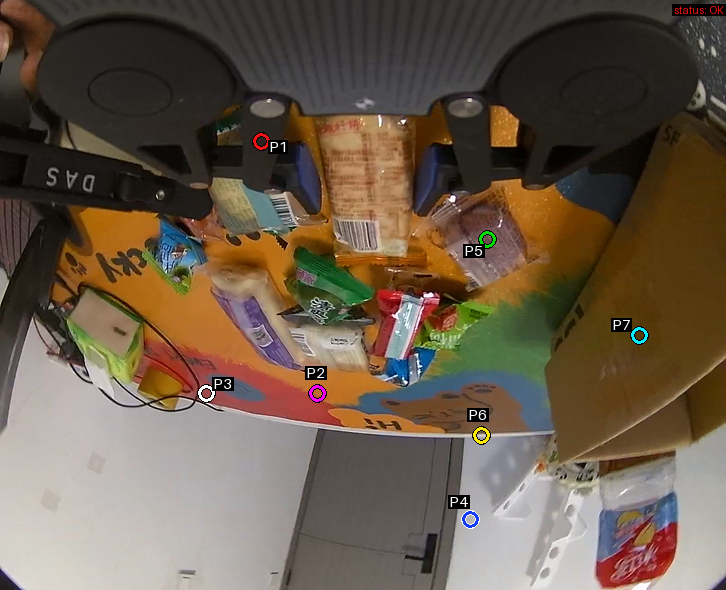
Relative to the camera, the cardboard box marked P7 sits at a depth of 114 mm.
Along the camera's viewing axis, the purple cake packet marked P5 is 152 mm out.
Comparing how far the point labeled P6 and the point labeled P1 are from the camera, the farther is the point labeled P6.
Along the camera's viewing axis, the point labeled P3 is 521 mm out.
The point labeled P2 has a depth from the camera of 402 mm.
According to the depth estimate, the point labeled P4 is 1375 mm from the camera.
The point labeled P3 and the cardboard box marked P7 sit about 594 mm from each other.
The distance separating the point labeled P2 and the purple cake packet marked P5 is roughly 316 mm.
